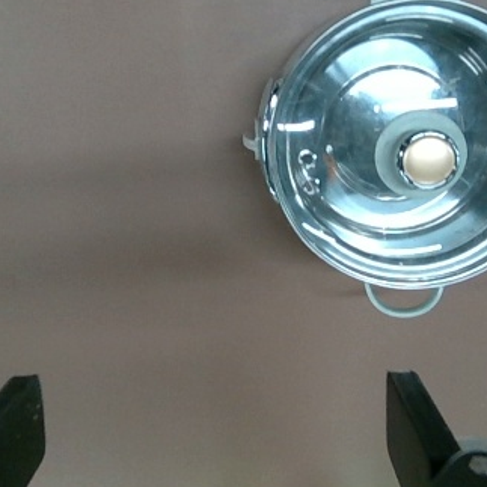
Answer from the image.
find the forward offset of the pot at [406, 142] from the fingertips along the tool axis
Report lengths in centimeters. Answer in JSON.
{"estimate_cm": 27.3}

For alignment with the pot at [406, 142], is a rightward move of the end effector required? Answer in JSON.
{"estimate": true}

Should the arm shift up or down, in the image from its camera, to be aimed at the pot at [406, 142]? Answer in JSON.
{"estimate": "up"}

